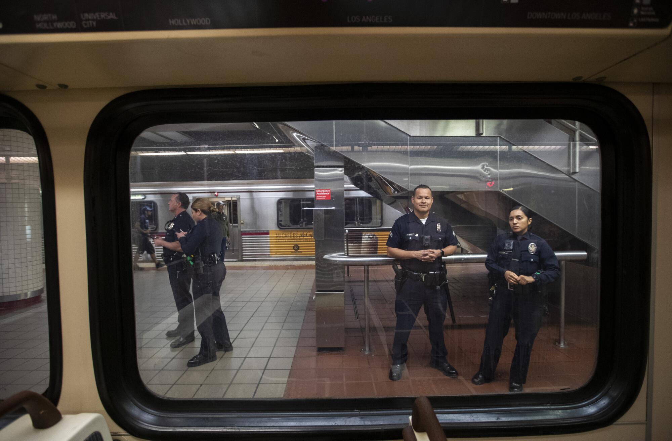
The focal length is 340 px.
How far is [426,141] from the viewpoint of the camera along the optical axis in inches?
95.7

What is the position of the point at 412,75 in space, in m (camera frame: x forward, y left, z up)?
(1.32, -0.30, 0.57)

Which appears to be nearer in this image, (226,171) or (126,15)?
(126,15)

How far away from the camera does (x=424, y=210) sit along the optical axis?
2.30 m

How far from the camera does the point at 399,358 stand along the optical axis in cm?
210

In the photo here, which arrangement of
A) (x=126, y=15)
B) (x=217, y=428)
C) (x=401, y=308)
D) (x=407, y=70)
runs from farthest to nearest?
(x=401, y=308) > (x=217, y=428) > (x=407, y=70) > (x=126, y=15)

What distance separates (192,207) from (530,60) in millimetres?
2130

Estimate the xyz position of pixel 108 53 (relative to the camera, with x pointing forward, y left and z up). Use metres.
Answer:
(1.04, 0.70, 0.52)

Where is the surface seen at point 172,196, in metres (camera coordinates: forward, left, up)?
(2.27, 1.10, 0.16)

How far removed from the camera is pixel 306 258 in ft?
14.5

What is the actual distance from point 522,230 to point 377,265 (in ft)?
3.21

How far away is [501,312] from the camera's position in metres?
2.04

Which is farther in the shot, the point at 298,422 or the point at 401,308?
the point at 401,308

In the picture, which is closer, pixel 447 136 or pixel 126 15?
pixel 126 15

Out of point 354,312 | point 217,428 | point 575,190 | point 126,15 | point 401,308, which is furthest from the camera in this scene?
point 354,312

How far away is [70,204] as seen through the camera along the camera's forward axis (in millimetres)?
1433

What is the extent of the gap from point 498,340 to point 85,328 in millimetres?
2173

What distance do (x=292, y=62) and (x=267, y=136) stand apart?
1.11 metres

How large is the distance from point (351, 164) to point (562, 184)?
5.41ft

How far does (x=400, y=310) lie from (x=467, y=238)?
654 mm

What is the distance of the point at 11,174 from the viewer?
1.58 meters

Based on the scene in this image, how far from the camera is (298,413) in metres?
1.56

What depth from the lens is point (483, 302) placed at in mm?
2020
